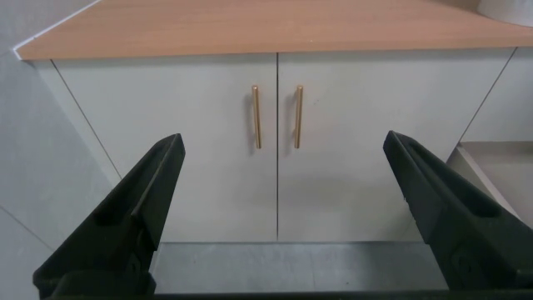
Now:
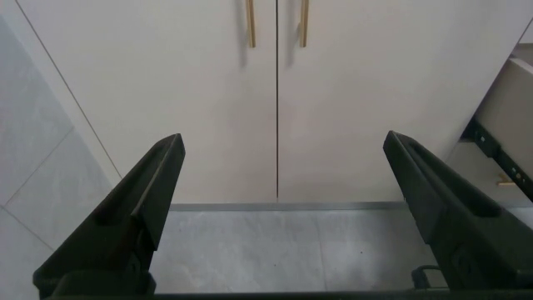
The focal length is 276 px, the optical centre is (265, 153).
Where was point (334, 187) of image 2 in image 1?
[324, 231]
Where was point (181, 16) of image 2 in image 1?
[204, 126]
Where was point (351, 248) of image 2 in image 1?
[339, 279]
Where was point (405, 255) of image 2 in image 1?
[385, 285]
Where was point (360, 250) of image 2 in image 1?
[347, 280]
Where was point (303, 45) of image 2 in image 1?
[297, 146]
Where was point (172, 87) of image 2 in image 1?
[194, 167]
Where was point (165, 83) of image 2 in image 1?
[189, 165]
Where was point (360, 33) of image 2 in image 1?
[340, 136]
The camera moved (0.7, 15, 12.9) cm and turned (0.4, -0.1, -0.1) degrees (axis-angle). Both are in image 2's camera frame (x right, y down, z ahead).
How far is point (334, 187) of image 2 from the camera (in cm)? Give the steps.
Same point in image 1: (324, 231)
Lens distortion: small
Corrected for the turn = (324, 231) rotated by (-0.4, 0.1, 0.1) degrees = (324, 233)
Shift in y = 233 − 187 = 46 px
Pixels from centre = 233 − 153 = 80 px
Depth = (focal length × move down − pixels from centre × move ahead) / shift = (276 × 15 − 80 × 12.9) / 46 = (4140 − 1032) / 46 = 3108 / 46 = 67.6 cm
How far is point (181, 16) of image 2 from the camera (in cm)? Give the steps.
Same point in image 1: (204, 126)
Lens distortion: small
Corrected for the turn = (204, 126) rotated by (-0.4, 0.1, 0.1) degrees = (205, 128)
Shift in y = 128 − 16 = 112 px
Pixels from centre = 128 − 153 = -25 px
Depth = (focal length × move down − pixels from centre × move ahead) / shift = (276 × 15 − (-25) × 12.9) / 112 = (4140 − (-322.5)) / 112 = 4462.5 / 112 = 39.8 cm
